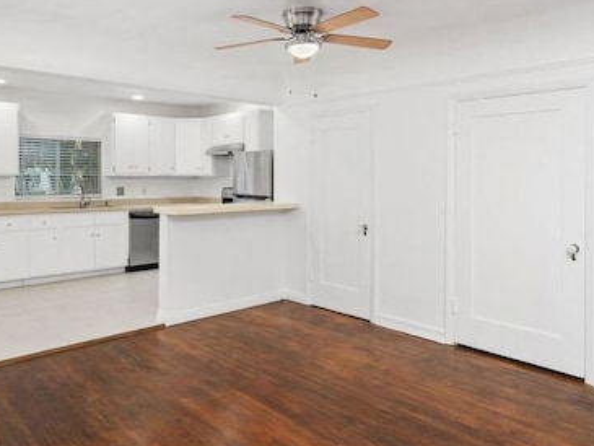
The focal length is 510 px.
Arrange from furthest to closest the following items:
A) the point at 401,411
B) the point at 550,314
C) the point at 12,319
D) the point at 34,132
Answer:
the point at 34,132 → the point at 12,319 → the point at 550,314 → the point at 401,411

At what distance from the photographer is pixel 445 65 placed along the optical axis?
4.21 meters

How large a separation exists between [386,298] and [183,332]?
188cm

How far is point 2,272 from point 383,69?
4694mm

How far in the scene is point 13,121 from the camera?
585 cm

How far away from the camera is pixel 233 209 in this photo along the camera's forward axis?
197 inches

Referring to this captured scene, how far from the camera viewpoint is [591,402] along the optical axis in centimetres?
337

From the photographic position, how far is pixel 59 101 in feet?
21.2

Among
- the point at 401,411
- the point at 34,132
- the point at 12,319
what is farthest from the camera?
the point at 34,132

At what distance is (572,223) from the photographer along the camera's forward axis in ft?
12.1

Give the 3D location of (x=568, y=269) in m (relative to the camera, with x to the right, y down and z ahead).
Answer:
(1.89, 0.31, 3.72)

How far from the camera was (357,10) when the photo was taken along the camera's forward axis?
2.58m

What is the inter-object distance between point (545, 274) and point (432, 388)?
1.21 m

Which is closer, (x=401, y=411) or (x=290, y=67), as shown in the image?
(x=401, y=411)

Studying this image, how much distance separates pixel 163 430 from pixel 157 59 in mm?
3018

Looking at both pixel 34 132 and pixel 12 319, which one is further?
pixel 34 132

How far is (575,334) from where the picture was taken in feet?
12.2

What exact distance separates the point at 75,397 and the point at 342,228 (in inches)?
115

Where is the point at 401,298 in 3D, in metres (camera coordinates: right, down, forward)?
(0.93, 0.67, 4.71)

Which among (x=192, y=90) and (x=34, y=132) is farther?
(x=34, y=132)

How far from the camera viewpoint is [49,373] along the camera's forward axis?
352 cm

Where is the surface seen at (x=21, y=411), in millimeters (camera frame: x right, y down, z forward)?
(-1630, 1101, 2984)

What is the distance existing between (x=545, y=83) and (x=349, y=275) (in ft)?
8.10
